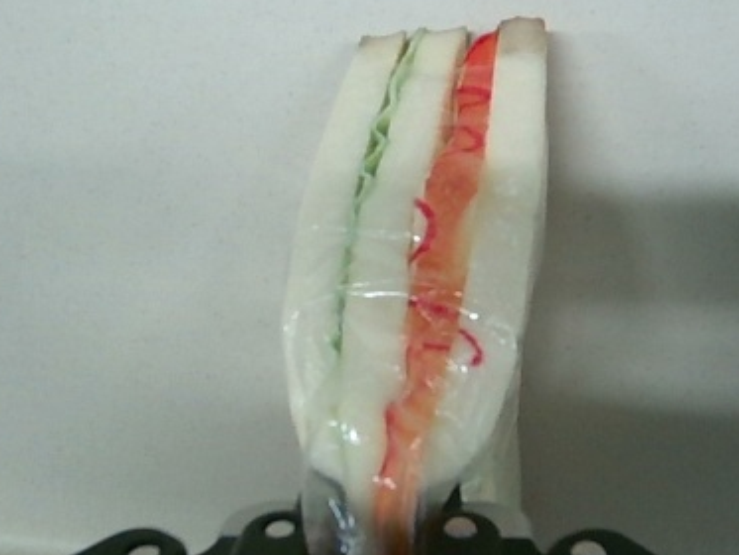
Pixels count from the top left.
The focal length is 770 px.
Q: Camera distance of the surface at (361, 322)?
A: 14.9 centimetres.
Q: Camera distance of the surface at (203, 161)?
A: 22.3 centimetres.
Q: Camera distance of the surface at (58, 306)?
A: 25.0 centimetres.
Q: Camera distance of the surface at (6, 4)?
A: 22.4 centimetres.
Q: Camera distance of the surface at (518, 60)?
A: 17.8 centimetres.
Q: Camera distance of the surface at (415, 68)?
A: 18.5 centimetres.
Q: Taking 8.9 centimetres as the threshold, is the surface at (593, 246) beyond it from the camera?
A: Yes.
